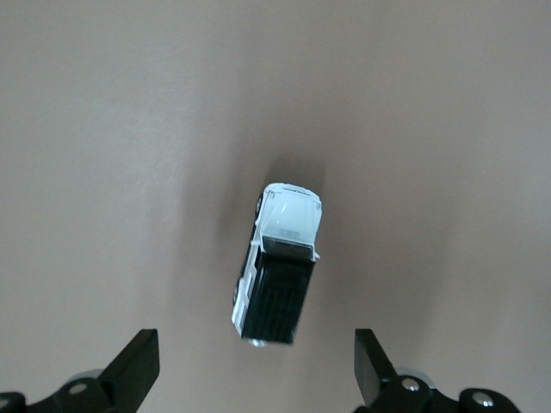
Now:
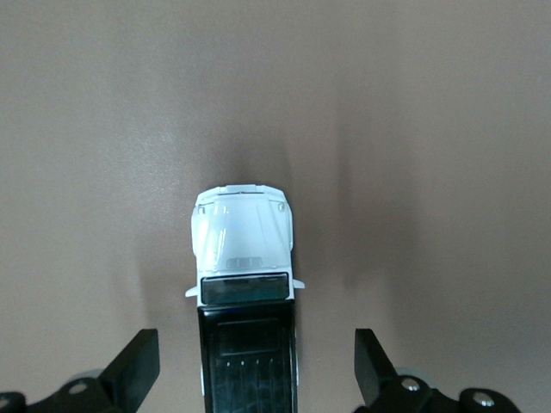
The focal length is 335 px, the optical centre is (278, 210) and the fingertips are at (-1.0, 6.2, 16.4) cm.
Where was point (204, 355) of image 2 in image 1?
[255, 280]
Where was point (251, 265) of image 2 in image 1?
[293, 236]
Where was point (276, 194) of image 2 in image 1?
[316, 198]
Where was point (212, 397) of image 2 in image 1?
[251, 304]
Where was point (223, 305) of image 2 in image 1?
[274, 254]
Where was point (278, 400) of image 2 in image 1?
[290, 317]
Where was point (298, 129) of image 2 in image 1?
[336, 160]
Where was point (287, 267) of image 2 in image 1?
[312, 243]
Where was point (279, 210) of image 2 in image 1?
[316, 208]
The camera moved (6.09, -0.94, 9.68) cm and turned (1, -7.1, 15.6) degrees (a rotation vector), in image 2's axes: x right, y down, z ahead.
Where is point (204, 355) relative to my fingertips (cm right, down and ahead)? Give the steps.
Same point in image 1: (255, 280)
Lens distortion: small
Corrected for the turn = (255, 280) rotated by (-1, 7.1, -15.6) degrees = (317, 284)
Parallax in x = 317 - 204 = 113 px
Pixels from centre = 317 - 278 = 39 px
Depth = (focal length * move right - pixels from centre * move ahead) / parallax = (335 * 6.09 - 39 * 9.68) / 113 = (2040.15 - 377.52) / 113 = 1662.63 / 113 = 14.7 cm
Right of the camera = (x - centre x) * depth / focal length = (204 - 278) * 14.7 / 335 = -3.2 cm
Down from the camera = (y - centre y) * depth / focal length = (355 - 210) * 14.7 / 335 = 6.4 cm
From the fingertips = (right, down, depth) - fingertips = (-3.2, 6.4, 14.7) - (-1.0, 6.2, 16.4) = (-2.2, 0.2, -1.7) cm
Would closing now pinch that exact spot? maybe
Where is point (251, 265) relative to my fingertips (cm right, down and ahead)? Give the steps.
Same point in image 1: (293, 236)
Lens distortion: small
Corrected for the turn = (293, 236) rotated by (-1, 7.1, -15.6) degrees = (342, 231)
Parallax in x = 342 - 251 = 91 px
Pixels from centre = 342 - 278 = 64 px
Depth = (focal length * move right - pixels from centre * move ahead) / parallax = (335 * 6.09 - 64 * 9.68) / 91 = (2040.15 - 619.52) / 91 = 1420.63 / 91 = 15.6 cm
Right of the camera = (x - centre x) * depth / focal length = (251 - 278) * 15.6 / 335 = -1.3 cm
Down from the camera = (y - centre y) * depth / focal length = (265 - 210) * 15.6 / 335 = 2.6 cm
From the fingertips = (right, down, depth) - fingertips = (-1.3, 2.6, 15.6) - (-1.0, 6.2, 16.4) = (-0.3, -3.6, -0.8) cm
Would closing now pinch that exact spot? no
